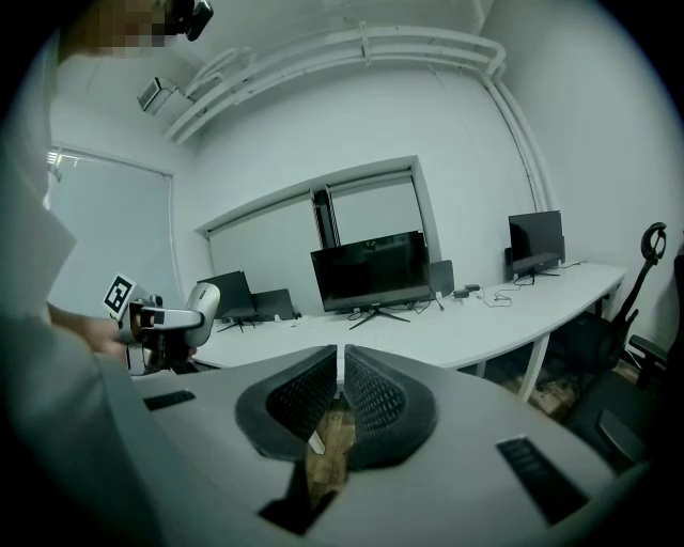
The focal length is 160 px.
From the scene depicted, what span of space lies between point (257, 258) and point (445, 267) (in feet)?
4.975

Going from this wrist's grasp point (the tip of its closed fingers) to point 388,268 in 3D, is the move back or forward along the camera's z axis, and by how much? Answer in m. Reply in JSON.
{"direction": "forward", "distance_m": 0.721}

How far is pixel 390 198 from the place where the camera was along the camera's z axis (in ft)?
3.924

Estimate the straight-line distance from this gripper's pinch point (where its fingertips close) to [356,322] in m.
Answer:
0.878

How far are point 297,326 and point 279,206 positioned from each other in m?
1.003

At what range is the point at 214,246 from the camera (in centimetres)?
147.6

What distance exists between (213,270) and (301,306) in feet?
3.709

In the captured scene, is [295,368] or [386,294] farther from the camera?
[386,294]

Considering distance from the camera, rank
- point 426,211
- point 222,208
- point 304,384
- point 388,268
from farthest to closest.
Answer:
point 222,208
point 426,211
point 388,268
point 304,384

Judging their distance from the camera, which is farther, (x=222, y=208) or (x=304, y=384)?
(x=222, y=208)

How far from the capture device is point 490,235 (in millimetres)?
933

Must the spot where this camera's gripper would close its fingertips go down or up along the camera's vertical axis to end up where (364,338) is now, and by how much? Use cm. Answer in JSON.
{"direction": "down", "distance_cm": 27.4}

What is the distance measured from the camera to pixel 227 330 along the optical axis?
113.7cm

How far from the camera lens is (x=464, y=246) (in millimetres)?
971

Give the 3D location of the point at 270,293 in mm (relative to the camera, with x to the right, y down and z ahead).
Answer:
(-560, 174, 1183)

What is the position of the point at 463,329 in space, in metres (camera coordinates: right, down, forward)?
(0.525, 0.259, 0.595)

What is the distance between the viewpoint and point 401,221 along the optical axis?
1.206 meters

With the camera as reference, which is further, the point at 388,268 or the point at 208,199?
the point at 208,199

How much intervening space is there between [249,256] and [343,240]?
2.958ft

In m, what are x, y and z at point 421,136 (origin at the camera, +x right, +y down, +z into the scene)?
(0.573, -0.989, 0.919)

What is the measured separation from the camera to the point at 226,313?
1.148m

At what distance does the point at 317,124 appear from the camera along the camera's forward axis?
1.025 m

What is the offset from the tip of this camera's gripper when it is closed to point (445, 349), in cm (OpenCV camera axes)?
(38.9, 24.5, 41.1)

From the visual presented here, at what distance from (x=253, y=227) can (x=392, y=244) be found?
4.104 ft

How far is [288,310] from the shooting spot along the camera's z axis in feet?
3.857

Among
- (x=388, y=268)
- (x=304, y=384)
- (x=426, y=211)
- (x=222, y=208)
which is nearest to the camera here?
(x=304, y=384)

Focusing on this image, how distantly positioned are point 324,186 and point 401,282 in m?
0.974
